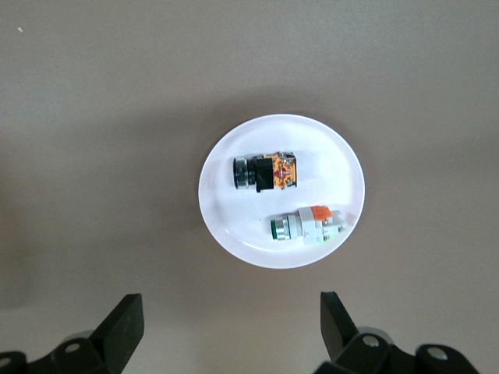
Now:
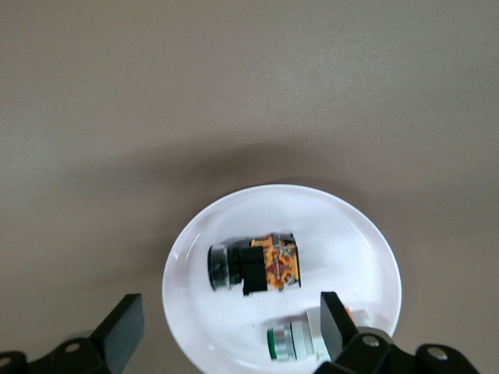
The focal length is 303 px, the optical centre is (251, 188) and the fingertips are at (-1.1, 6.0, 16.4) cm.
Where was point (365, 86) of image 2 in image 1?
[352, 45]
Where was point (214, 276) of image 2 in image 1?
[238, 178]
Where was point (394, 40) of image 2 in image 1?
[376, 11]
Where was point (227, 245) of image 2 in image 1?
[246, 158]
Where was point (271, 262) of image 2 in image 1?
[277, 169]
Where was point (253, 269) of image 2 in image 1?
[264, 173]
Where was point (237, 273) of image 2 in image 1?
[253, 177]
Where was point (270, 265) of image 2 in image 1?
[277, 171]
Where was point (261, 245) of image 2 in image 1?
[271, 158]
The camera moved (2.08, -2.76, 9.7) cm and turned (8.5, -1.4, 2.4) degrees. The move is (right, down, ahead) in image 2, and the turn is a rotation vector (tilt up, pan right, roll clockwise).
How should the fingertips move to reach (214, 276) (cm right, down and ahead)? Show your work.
Same point in image 1: (238, 178)
Lens distortion: small
Without the rotation = (238, 178) rotated by (-8.5, 1.4, -2.4) degrees = (246, 223)
Shift in y = 223 − 276 = -53 px
Pixels from centre = 223 − 188 = 35 px
Depth = (focal length × move down − pixels from centre × move ahead) / shift = (303 × (-2.76) − 35 × 9.7) / (-53) = (-836.28 − 339.5) / (-53) = -1175.78 / (-53) = 22.2 cm
Right of the camera = (x − centre x) × depth / focal length = (214 − 251) × 22.2 / 303 = -2.7 cm
Down from the camera = (y − centre y) × depth / focal length = (276 − 188) × 22.2 / 303 = 6.4 cm
Offset = (right, down, depth) − fingertips = (-2.7, 6.4, 22.2) − (-1.1, 6.0, 16.4) = (-1.6, 0.4, 5.8) cm
Would closing now pinch that exact spot? no
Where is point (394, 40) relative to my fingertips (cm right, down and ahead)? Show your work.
Same point in image 1: (376, 11)
Lens distortion: small
Without the rotation = (376, 11) rotated by (-8.5, 1.4, -2.4) degrees = (369, 61)
Shift in x = 369 − 394 = -25 px
Pixels from centre = 369 − 251 = 118 px
Depth = (focal length × move right − pixels from centre × move ahead) / shift = (303 × 2.08 − 118 × 9.7) / (-25) = (630.24 − 1144.6) / (-25) = -514.36 / (-25) = 20.6 cm
Right of the camera ≈ 9.9 cm
Down from the camera ≈ -10.2 cm
Offset = (right, down, depth) − fingertips = (9.9, -10.2, 20.6) − (-1.1, 6.0, 16.4) = (11.0, -16.2, 4.2) cm
Would closing now pinch that exact spot? no
